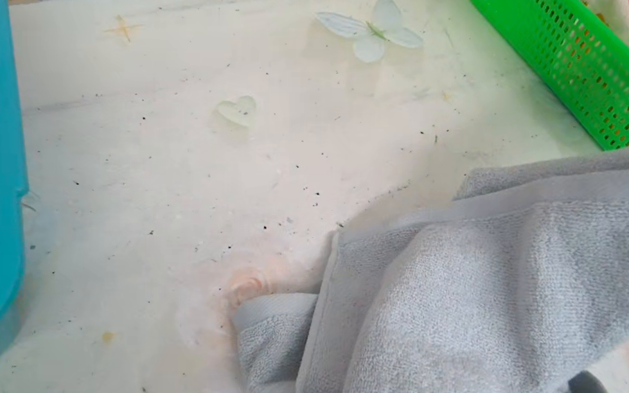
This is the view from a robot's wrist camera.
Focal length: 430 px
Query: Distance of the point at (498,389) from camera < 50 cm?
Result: yes
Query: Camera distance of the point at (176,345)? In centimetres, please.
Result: Roughly 27.6 cm.
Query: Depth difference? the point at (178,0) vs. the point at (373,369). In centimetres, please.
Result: The gap is 22.7 cm.
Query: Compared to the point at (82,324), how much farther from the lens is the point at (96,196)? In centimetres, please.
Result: Close to 4.6 cm.
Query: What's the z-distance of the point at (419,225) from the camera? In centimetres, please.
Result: Approximately 28.6 cm.
